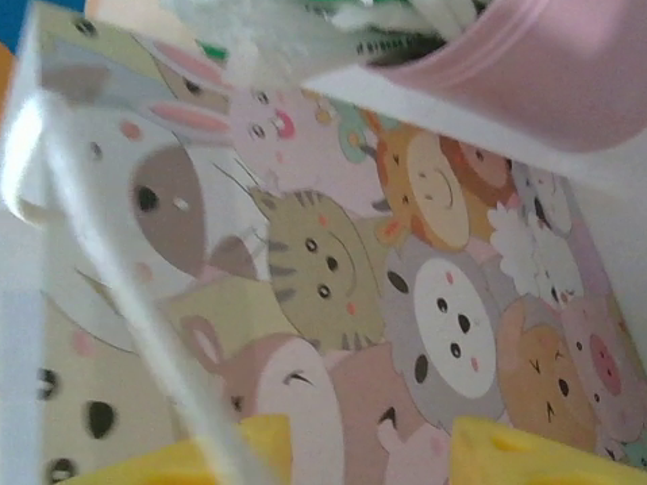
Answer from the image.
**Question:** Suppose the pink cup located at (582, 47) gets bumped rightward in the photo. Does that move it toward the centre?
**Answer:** no

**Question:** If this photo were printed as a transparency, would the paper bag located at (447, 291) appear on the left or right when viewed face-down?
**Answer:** left

